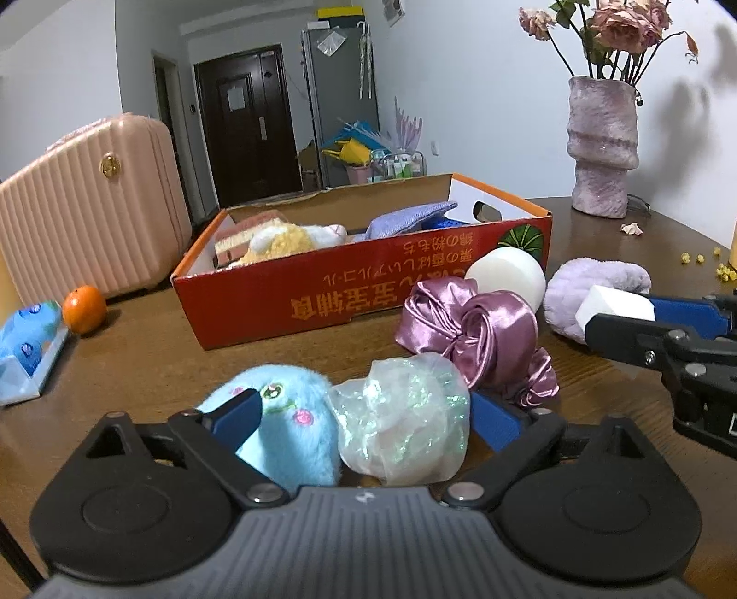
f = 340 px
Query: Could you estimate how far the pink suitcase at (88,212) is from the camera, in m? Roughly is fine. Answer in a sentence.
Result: In camera coordinates, the pink suitcase at (88,212) has a depth of 0.31 metres.
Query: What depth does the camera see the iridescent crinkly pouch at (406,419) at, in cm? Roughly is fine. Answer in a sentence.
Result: Measured from the camera, the iridescent crinkly pouch at (406,419) is 14 centimetres away.
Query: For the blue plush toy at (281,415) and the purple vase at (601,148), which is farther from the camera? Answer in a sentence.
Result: Out of the blue plush toy at (281,415) and the purple vase at (601,148), the one further from the camera is the purple vase.
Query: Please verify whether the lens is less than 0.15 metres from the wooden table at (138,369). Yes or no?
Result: no
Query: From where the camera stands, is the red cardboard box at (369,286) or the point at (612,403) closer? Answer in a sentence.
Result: The nearer to the camera, of the red cardboard box at (369,286) and the point at (612,403), is the point at (612,403).
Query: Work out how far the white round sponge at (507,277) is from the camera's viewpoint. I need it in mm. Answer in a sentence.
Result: Along the camera's viewing axis, the white round sponge at (507,277) is 227 millimetres out.
